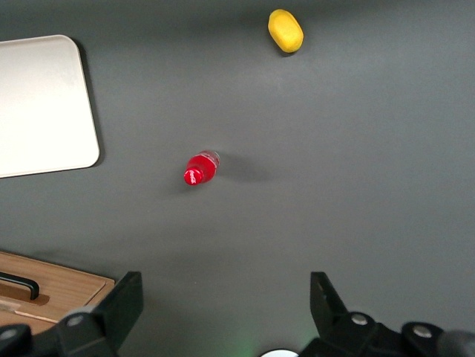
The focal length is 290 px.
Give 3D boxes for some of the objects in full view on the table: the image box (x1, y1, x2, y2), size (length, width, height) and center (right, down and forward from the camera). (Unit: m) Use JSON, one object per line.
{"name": "red bottle", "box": [184, 150, 220, 185], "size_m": [0.044, 0.039, 0.187], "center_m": [-0.059, -0.026, 0.526]}

